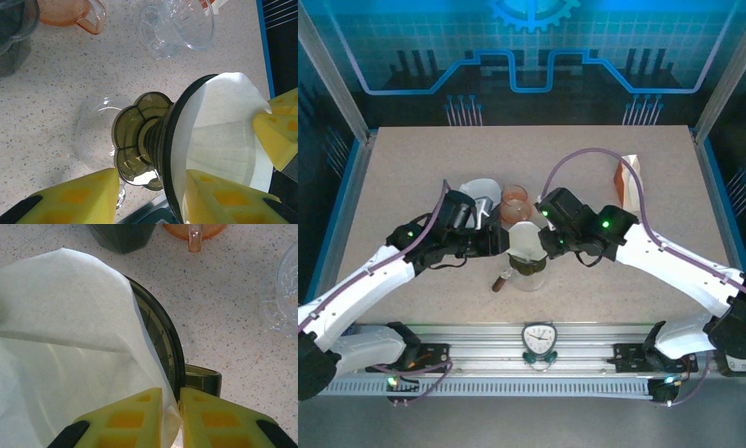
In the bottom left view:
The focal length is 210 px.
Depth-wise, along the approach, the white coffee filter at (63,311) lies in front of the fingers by 1.4 inches.
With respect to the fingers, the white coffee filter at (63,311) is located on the left.
